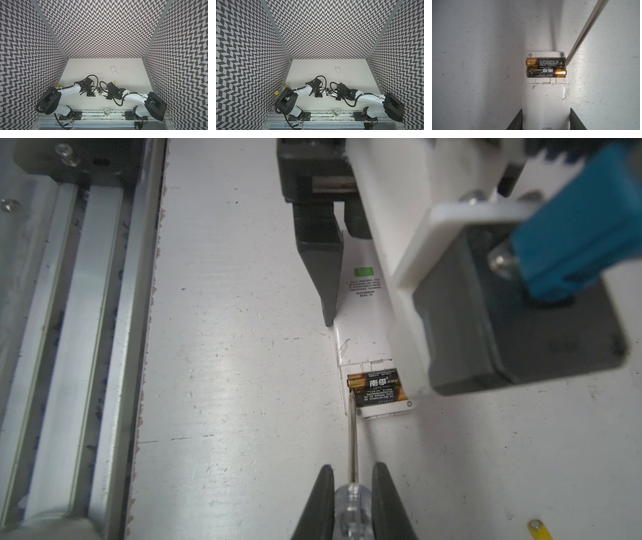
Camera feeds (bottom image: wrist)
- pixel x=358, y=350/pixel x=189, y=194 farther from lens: pixel x=189, y=194
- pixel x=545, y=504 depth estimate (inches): 6.0
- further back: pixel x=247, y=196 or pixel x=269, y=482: pixel x=247, y=196
